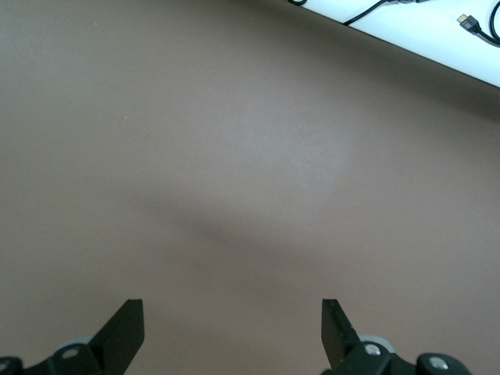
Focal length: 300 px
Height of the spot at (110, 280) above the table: 0.00 meters
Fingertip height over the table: 0.37 meters
